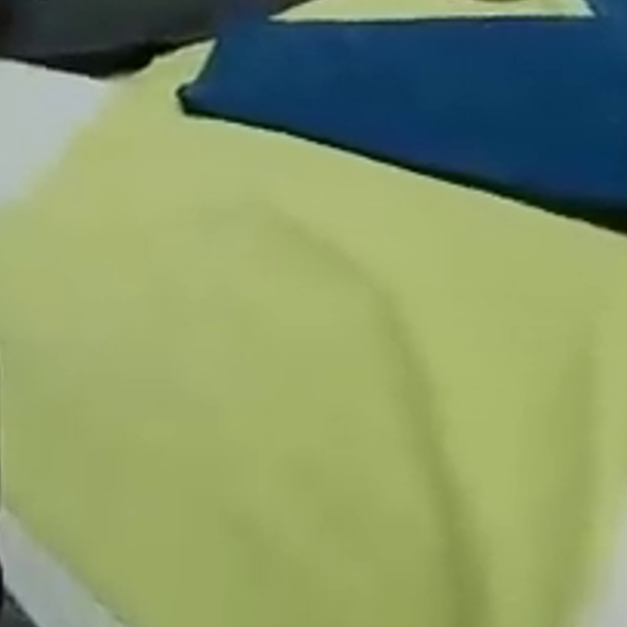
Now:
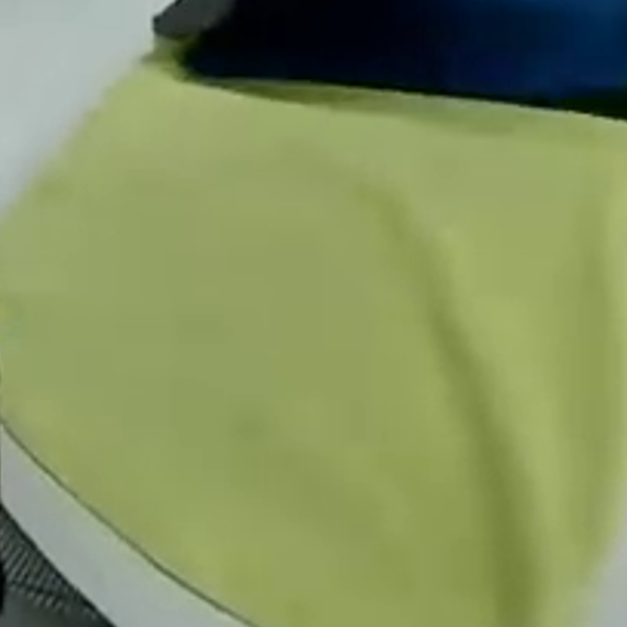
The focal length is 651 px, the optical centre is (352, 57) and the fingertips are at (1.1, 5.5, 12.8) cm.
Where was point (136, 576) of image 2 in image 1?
out of view
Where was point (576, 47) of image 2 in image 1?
[586, 146]
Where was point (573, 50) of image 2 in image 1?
[583, 149]
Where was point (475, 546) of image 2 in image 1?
out of view
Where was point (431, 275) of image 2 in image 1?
[415, 373]
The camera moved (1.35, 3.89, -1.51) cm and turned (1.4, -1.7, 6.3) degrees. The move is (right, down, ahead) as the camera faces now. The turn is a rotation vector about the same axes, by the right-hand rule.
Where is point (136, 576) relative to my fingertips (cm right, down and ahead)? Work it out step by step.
Same point in image 1: out of view, so can't triangulate
Estimated depth ≈ 16.8 cm
Right of the camera ≈ -7.7 cm
Down from the camera ≈ 18.6 cm
From the fingertips = (right, down, depth) - fingertips = (-7.7, 18.6, 16.8) - (1.1, 5.5, 12.8) = (-8.8, 13.1, 4.0) cm
Would closing now pinch that exact spot? no
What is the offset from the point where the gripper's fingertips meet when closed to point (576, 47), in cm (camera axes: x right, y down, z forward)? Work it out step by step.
Same point in image 1: (586, 146)
Lens distortion: noticeable, but triangulation still works here
Corrected for the turn = (586, 146) rotated by (-1.4, 1.7, -6.3) degrees = (618, 136)
Disparity in y = 136 - 47 = 89 px
Pixels from centre = 136 - 57 = 79 px
Depth = (focal length × move down - pixels from centre × move ahead) / disparity = (651 × 3.89 - 79 × (-1.51)) / 89 = (2532.39 - (-119.29)) / 89 = 2651.68 / 89 = 29.8 cm
Right of the camera ≈ 10.7 cm
Down from the camera ≈ -0.5 cm
From the fingertips = (right, down, depth) - fingertips = (10.7, -0.5, 29.8) - (1.1, 5.5, 12.8) = (9.6, -6.0, 17.0) cm
Would closing now pinch that exact spot? no
